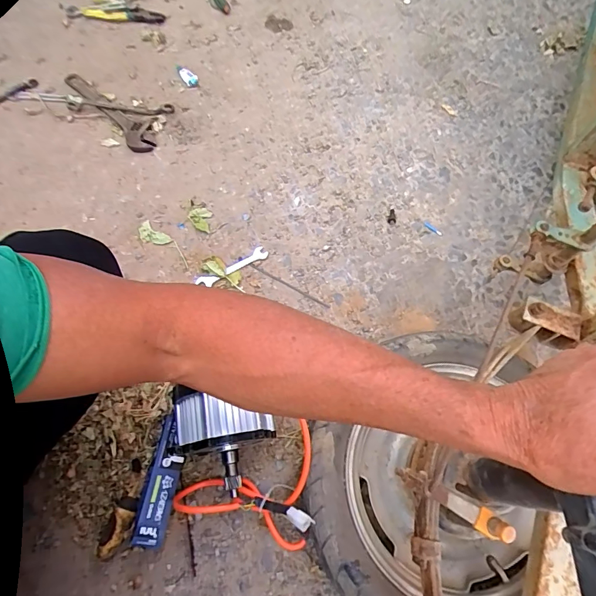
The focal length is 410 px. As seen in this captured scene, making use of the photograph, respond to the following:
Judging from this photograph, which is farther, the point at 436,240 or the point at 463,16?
the point at 463,16

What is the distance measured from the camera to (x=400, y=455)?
2.040 ft

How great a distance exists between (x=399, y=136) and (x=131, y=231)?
0.618 meters

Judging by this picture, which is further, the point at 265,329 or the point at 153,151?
the point at 153,151

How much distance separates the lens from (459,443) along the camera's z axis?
0.866 ft

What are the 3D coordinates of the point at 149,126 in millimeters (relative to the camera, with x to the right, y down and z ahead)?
(-323, -374, 890)

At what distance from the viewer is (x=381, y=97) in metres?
0.958

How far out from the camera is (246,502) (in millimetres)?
580

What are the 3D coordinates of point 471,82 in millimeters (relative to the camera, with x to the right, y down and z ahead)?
(432, -537, 1017)

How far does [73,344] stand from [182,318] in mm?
72

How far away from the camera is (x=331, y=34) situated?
3.473 feet

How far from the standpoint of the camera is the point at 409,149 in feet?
2.997

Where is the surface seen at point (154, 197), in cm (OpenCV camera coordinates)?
(-28.8, -20.1, 82.1)

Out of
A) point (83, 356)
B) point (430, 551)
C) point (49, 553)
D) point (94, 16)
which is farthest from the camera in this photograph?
point (94, 16)

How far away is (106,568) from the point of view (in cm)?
57.4

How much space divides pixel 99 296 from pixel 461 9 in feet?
4.176

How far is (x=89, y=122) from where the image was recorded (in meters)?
0.895

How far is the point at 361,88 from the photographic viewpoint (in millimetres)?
978

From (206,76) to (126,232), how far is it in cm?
45.5

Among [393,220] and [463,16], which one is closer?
[393,220]

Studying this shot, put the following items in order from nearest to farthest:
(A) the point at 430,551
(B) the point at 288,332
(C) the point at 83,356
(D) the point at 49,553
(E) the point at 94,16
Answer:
(C) the point at 83,356 < (B) the point at 288,332 < (A) the point at 430,551 < (D) the point at 49,553 < (E) the point at 94,16

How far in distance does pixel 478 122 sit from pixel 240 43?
0.624 m
